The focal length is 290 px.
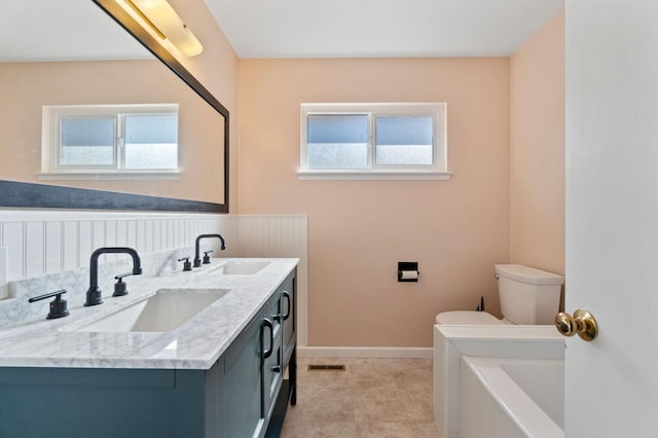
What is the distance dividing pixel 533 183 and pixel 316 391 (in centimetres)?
200

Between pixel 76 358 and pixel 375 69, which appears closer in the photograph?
pixel 76 358

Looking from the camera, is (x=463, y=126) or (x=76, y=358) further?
(x=463, y=126)

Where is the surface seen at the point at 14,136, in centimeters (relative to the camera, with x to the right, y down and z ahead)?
(-77, -20, 70)

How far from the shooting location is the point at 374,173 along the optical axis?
7.18 feet

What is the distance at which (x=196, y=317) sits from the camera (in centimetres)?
77

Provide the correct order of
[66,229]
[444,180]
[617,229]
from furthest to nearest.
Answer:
[444,180] > [66,229] > [617,229]

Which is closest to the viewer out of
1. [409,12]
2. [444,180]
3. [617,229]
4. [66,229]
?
[617,229]

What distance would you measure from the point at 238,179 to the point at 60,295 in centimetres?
153

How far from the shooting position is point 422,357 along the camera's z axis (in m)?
2.21

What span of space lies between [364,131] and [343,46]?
24.0 inches

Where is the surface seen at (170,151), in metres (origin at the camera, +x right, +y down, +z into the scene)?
(-0.73, -0.31, 1.31)

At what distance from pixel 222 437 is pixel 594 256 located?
90 centimetres

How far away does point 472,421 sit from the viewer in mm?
1109

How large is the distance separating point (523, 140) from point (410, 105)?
846 millimetres

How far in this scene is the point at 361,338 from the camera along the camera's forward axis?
223cm

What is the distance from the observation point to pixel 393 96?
222cm

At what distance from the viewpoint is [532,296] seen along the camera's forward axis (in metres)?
1.70

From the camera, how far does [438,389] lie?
1.37m

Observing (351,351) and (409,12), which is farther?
(351,351)

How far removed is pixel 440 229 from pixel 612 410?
5.69 ft

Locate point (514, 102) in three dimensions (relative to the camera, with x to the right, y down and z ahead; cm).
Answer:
(139, -88, 214)

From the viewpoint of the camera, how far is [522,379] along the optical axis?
3.97ft
